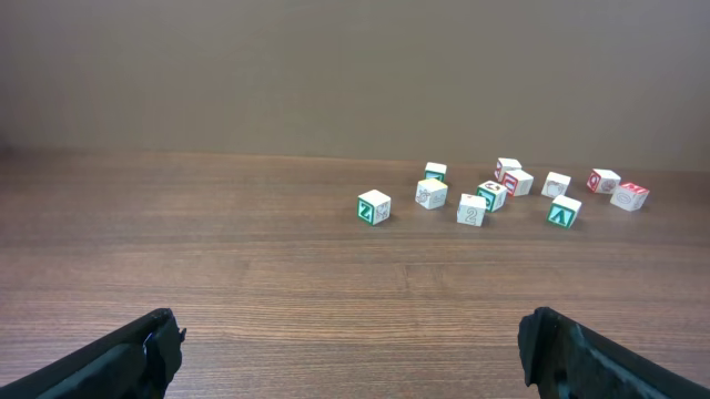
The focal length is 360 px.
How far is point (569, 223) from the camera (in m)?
0.47
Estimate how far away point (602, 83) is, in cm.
58.2
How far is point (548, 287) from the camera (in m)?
0.37
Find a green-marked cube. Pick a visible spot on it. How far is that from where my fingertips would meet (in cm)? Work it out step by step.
Where the fingertips would meet: pixel (352, 327), depth ≈ 9.5 cm
Green-marked cube: pixel (566, 206), depth ≈ 46.2 cm
Ahead = object depth − fingertip depth = 46.2 − 9.5 = 36.7 cm
Right of the fingertips ≈ 27.3 cm
Down from the fingertips ≈ -2.5 cm
Straight-line distance = √(ahead² + right² + down²) = √(36.7² + 27.3² + (-2.5)²) = 45.8 cm
